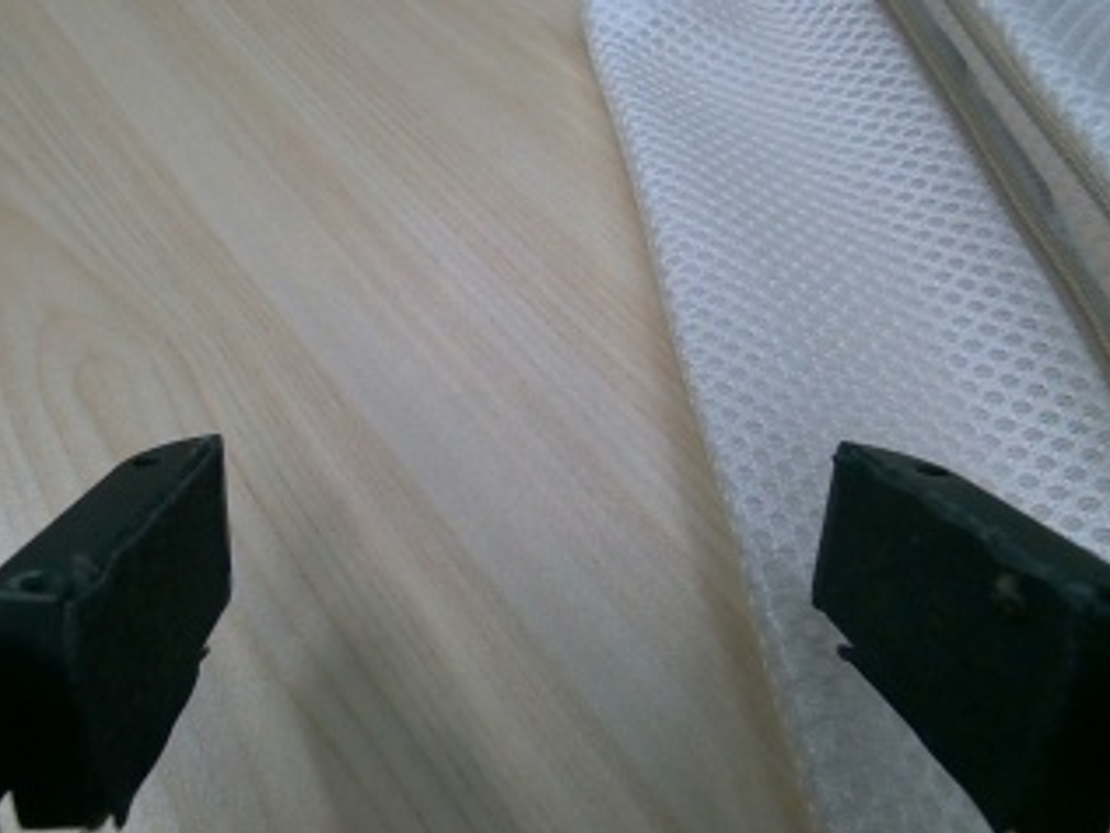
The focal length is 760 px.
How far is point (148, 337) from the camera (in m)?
0.146
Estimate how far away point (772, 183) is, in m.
0.150
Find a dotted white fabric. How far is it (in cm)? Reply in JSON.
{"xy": [873, 323], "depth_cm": 13.2}
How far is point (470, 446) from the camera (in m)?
0.131
